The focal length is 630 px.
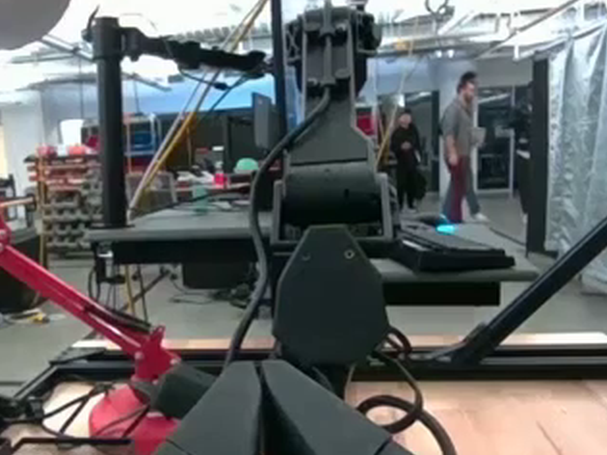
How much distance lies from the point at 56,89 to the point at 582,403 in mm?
4166

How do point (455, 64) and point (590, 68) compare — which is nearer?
point (590, 68)

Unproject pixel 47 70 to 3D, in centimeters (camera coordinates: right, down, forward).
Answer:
(-174.9, -107.7, 412.8)

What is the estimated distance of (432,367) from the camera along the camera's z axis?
75.3 centimetres

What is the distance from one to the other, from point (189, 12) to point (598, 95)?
101.20 inches

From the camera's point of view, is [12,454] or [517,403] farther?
[517,403]

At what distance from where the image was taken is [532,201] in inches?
172.47

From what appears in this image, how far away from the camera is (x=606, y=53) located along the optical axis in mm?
3916

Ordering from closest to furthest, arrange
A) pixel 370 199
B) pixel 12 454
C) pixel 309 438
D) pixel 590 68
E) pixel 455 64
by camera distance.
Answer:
pixel 309 438, pixel 370 199, pixel 12 454, pixel 590 68, pixel 455 64

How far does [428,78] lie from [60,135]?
259.5 cm

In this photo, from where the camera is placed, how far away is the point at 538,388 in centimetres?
71.8

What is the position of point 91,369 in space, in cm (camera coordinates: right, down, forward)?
(-26.7, 17.8, 74.6)

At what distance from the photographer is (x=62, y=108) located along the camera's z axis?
13.736 ft

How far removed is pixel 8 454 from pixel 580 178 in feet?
13.230

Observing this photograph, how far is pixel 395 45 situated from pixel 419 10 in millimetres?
258

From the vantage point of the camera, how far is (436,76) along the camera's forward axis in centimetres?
463.4

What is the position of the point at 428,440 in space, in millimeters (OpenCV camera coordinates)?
(110, 191, 567)

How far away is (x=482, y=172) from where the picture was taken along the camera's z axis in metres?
4.578

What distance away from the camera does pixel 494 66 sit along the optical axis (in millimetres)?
4682

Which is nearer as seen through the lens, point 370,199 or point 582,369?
point 370,199

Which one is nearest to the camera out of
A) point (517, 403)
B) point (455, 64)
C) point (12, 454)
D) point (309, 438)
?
point (309, 438)

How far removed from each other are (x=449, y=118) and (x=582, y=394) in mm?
3823

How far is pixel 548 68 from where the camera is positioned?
4495 millimetres
